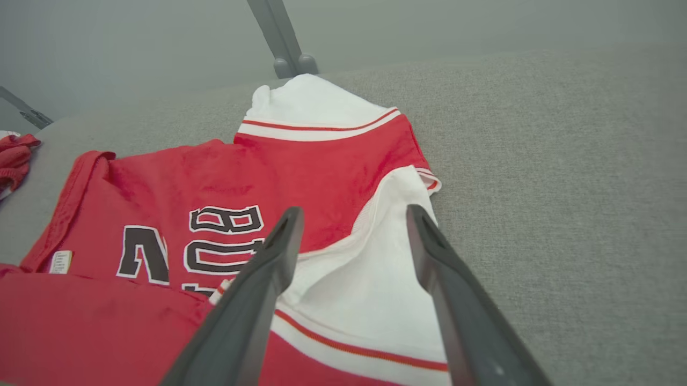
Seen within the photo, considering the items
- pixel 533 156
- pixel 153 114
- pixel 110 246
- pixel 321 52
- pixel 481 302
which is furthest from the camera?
pixel 321 52

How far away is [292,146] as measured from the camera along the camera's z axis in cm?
24.4

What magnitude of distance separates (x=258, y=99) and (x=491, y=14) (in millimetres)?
481

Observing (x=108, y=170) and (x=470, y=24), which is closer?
(x=108, y=170)

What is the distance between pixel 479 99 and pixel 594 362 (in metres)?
0.213

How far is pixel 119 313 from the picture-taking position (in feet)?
0.633

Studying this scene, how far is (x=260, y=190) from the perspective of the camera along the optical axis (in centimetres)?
23.3

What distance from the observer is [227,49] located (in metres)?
0.622

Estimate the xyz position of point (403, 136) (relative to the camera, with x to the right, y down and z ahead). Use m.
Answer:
(0.050, -0.048, 0.220)

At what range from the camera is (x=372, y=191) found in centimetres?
20.3

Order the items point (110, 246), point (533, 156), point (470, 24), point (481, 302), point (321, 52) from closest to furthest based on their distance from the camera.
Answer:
point (481, 302), point (533, 156), point (110, 246), point (470, 24), point (321, 52)

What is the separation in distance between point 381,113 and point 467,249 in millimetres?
139

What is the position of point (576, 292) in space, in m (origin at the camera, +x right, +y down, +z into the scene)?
(0.137, 0.058, 0.151)

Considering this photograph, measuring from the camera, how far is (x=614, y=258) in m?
0.156

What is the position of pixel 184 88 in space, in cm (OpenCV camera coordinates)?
(-45.0, -29.7, 73.5)

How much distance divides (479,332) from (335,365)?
110 millimetres

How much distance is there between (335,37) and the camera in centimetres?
56.5

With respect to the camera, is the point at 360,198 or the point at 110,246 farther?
the point at 110,246

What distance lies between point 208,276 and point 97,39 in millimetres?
823

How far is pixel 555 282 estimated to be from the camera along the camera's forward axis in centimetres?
15.6

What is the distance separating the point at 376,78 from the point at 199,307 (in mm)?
284

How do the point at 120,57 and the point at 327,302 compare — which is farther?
the point at 120,57

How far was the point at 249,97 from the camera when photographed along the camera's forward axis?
0.339 m
